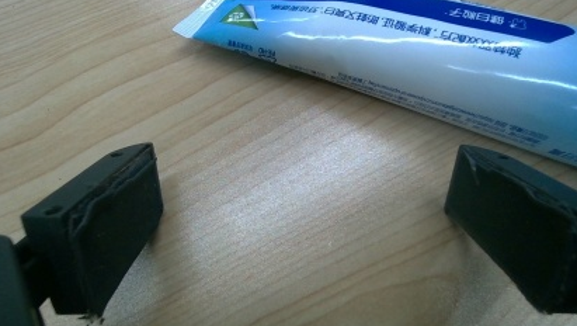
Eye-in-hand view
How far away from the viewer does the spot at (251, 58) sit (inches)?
4.8 inches.
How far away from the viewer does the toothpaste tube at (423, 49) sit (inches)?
3.6 inches.
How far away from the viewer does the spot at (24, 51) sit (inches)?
4.8 inches.
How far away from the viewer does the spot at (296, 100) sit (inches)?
4.6 inches.
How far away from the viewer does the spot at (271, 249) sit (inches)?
3.7 inches.
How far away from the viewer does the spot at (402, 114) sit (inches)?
4.5 inches.
